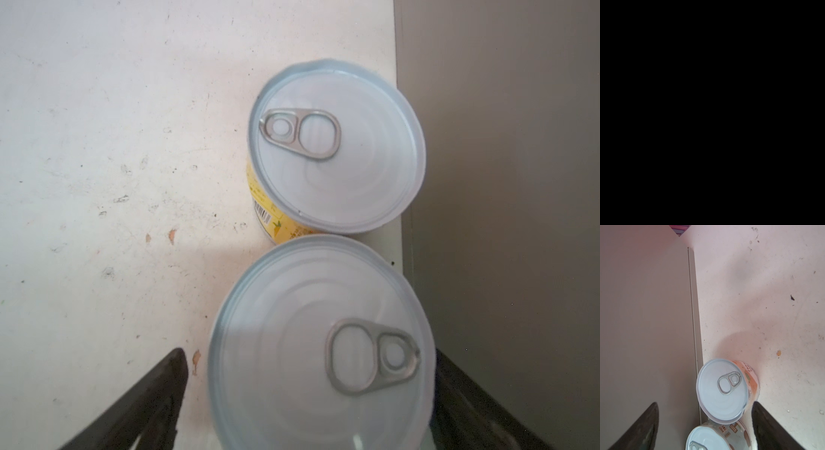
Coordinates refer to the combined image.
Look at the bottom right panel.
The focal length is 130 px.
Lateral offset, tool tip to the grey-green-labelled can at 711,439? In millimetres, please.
Maybe 12 mm right.

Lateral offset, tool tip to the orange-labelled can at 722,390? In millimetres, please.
Maybe 26 mm right.

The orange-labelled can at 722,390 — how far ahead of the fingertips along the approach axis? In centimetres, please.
About 5.5 cm.

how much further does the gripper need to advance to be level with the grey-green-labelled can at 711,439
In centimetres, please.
Looks like 2.7 cm.

